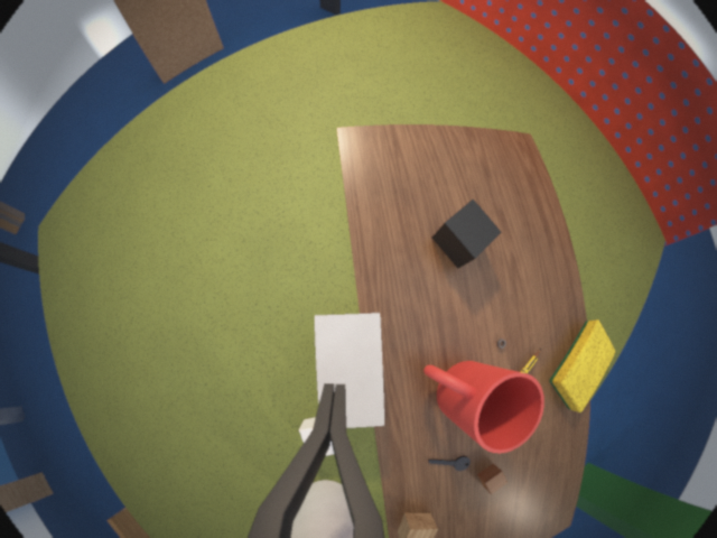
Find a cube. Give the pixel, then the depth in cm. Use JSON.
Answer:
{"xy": [417, 526], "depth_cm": 18.8}

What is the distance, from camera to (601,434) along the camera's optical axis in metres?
0.81

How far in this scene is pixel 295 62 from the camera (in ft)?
1.14

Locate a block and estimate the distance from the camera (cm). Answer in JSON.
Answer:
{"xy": [352, 363], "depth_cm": 19.2}

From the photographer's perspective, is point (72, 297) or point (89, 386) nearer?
point (89, 386)

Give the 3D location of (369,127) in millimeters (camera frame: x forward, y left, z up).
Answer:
(315, -14, 185)

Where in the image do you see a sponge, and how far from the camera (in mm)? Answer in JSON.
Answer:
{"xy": [583, 365], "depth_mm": 230}

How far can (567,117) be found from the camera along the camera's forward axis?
0.35 metres

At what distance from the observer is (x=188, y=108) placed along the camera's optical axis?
32.5cm

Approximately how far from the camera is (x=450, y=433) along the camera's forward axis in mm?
239

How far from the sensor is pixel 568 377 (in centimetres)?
22.7

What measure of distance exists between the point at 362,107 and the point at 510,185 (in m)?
0.23

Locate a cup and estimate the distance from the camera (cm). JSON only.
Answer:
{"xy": [324, 513], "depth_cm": 15.8}

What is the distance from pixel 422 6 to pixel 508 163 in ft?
1.73

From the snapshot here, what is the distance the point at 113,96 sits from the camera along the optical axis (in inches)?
47.64

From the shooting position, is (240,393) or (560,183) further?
(560,183)

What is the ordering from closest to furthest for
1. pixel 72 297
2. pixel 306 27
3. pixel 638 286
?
pixel 72 297 → pixel 638 286 → pixel 306 27

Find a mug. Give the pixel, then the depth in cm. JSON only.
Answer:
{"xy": [499, 410], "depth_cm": 21.5}

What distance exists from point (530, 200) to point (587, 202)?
0.14 m

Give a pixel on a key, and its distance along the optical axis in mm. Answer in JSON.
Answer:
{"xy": [456, 463], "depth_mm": 227}

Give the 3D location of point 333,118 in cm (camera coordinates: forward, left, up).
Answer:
(31.9, 3.4, 20.3)

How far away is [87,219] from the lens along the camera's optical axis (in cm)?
28.0

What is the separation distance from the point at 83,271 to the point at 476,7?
991 mm
